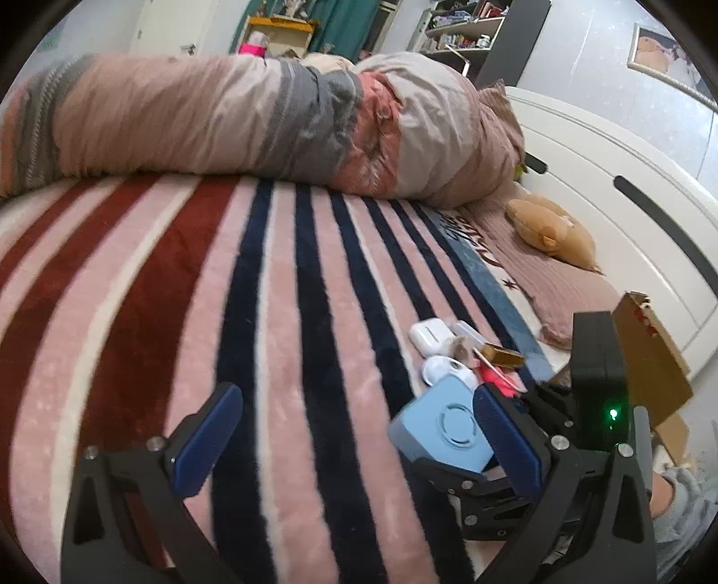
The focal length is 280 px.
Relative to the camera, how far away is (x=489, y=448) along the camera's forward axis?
185 millimetres

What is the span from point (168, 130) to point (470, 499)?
1.831 feet

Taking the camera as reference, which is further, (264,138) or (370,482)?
(264,138)

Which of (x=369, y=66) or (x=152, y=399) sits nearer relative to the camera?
(x=152, y=399)

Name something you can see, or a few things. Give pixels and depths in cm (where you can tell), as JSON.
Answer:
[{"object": "tan plush toy", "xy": [552, 233], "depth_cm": 45.5}, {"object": "rolled duvet", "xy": [251, 126], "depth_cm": 35.1}, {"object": "striped blanket", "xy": [201, 291], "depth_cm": 23.5}, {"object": "cardboard box", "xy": [646, 355]}, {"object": "white headboard", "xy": [651, 215]}]

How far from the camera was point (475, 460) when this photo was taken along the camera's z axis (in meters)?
0.175

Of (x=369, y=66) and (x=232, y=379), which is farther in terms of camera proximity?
(x=369, y=66)

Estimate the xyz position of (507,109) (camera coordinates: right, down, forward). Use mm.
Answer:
(396, -514, 512)

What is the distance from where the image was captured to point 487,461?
17.7cm

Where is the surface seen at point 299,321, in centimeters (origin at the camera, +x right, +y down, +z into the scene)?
(-5.6, 1.7, 25.4)

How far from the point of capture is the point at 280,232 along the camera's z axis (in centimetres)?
35.8

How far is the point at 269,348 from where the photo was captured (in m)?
0.221

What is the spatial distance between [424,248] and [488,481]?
39.9 centimetres

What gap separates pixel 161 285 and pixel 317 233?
23.1 cm

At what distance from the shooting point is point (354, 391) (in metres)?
0.219

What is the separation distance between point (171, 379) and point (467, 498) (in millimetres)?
217

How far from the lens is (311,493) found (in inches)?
5.79

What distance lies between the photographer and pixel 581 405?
92 millimetres
